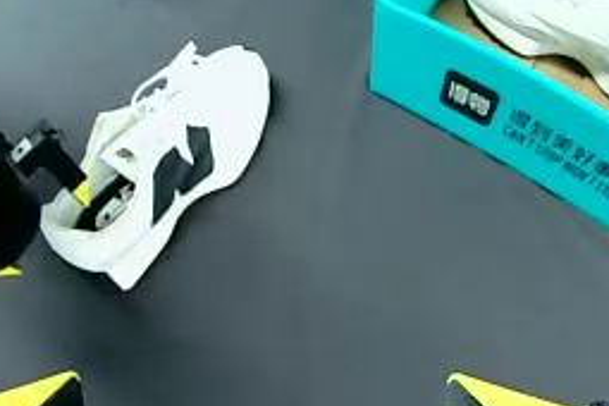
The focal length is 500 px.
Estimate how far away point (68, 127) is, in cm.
58.2
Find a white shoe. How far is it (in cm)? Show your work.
Position in the image: (185, 139)
Edges: (113, 111), (199, 197)
Size in the image = √((199 - 113)² + (197 - 111)²) = 122 px
Actual size ≈ 12.0 cm
Distance from the camera = focal length × actual size / size in the image = 500 × 12.0 / 122 = 49.2 cm
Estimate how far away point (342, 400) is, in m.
0.418
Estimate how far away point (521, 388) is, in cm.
39.4
